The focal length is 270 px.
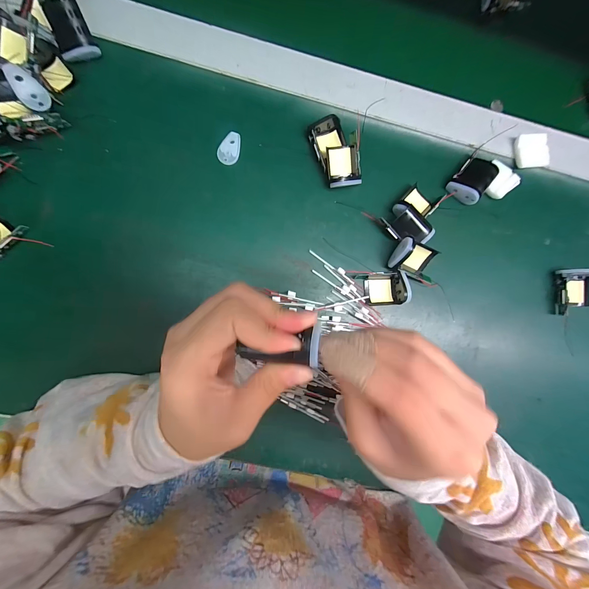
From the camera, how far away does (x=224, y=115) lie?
0.952 ft

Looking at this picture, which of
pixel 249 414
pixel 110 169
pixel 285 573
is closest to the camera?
pixel 249 414

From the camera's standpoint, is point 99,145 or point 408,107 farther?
point 408,107

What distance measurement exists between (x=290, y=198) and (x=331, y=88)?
0.446ft

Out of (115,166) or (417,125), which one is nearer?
(115,166)

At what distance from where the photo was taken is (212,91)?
11.46 inches

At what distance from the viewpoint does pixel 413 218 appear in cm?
27.7

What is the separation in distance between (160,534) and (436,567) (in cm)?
21.6

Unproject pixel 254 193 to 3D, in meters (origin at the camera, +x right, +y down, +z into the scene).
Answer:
(-0.044, -0.109, 0.291)

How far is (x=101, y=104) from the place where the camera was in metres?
0.280

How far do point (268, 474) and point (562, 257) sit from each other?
422mm

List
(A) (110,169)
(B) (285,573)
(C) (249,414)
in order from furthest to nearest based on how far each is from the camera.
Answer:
(A) (110,169) → (B) (285,573) → (C) (249,414)

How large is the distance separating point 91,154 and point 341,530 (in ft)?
1.388

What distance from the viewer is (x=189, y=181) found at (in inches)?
11.23

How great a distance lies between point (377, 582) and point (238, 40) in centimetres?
50.1

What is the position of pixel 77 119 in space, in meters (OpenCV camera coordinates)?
(-0.224, -0.180, 0.277)

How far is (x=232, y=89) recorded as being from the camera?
293 millimetres

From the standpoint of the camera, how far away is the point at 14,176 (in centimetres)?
26.6

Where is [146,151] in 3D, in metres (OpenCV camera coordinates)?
(-0.154, -0.148, 0.278)

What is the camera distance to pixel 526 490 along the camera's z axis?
205 mm

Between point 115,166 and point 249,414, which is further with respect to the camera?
point 115,166

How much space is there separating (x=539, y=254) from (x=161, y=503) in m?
0.470

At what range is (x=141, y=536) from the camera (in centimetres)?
20.6
